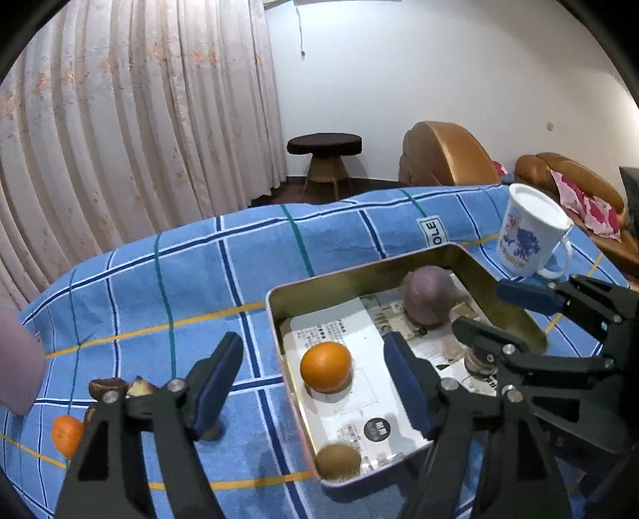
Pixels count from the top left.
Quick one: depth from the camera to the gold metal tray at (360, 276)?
From the lens, the gold metal tray at (360, 276) is about 209 mm away.
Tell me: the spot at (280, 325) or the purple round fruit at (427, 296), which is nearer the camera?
Of the spot at (280, 325) and the purple round fruit at (427, 296), the lower depth value goes to the purple round fruit at (427, 296).
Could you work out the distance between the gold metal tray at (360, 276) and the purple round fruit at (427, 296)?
Measured in 3D, the distance from the gold metal tray at (360, 276) to the purple round fruit at (427, 296) is 61 mm.
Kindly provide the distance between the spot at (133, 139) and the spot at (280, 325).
A straight line from the spot at (133, 139) to the spot at (280, 325) would be 1141 mm long.
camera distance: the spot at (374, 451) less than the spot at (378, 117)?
yes
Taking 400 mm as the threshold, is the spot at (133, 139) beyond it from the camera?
yes
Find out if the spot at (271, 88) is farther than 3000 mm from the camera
no
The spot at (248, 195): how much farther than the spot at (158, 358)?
Taking the spot at (158, 358) as the reference, the spot at (248, 195) is farther away by 1666 mm.
